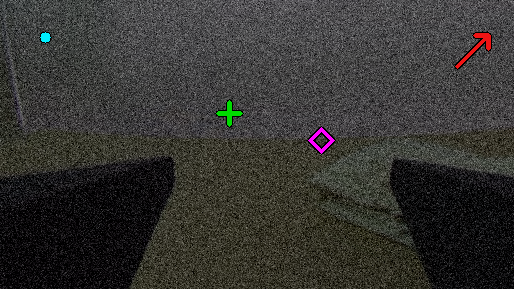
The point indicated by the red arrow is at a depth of 52.0 cm.
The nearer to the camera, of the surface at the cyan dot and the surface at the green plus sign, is the surface at the green plus sign.
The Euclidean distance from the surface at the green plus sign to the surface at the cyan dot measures 67.6 cm.
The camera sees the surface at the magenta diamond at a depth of 57.1 cm.
